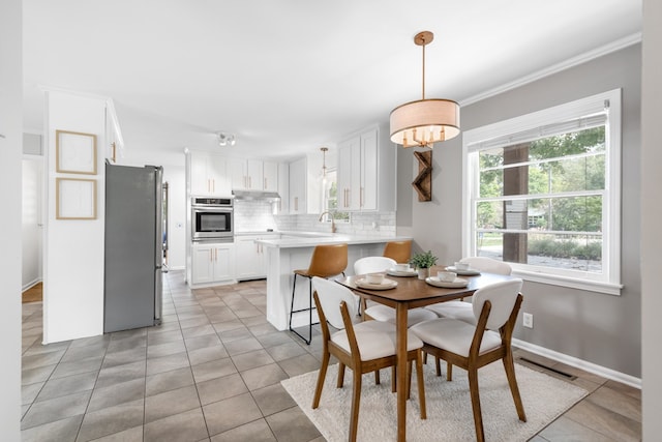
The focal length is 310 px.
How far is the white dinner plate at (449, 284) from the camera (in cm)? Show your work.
Edges: (425, 281), (467, 283)
Actual size ≈ 27.6 cm
Apparent size = √((467 − 425)² + (283 − 281)²) = 42 px
Depth = focal length × actual size ÷ apparent size = 310 × 27.6 ÷ 42 = 203.7 cm
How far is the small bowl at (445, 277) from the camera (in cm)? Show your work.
Edges: (437, 275), (457, 276)
Actual size ≈ 13.4 cm
Apparent size = √((457 − 437)² + (276 − 275)²) = 20 px
Depth = focal length × actual size ÷ apparent size = 310 × 13.4 ÷ 20 = 207.7 cm
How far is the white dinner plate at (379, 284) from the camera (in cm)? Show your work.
Edges: (355, 281), (397, 284)
Actual size ≈ 26.2 cm
Apparent size = √((397 − 355)² + (284 − 281)²) = 42 px
Depth = focal length × actual size ÷ apparent size = 310 × 26.2 ÷ 42 = 193.4 cm
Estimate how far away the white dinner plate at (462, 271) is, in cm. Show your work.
Edges: (445, 269), (480, 274)
Actual size ≈ 26.9 cm
Apparent size = √((480 − 445)² + (274 − 269)²) = 35 px
Depth = focal length × actual size ÷ apparent size = 310 × 26.9 ÷ 35 = 238.3 cm
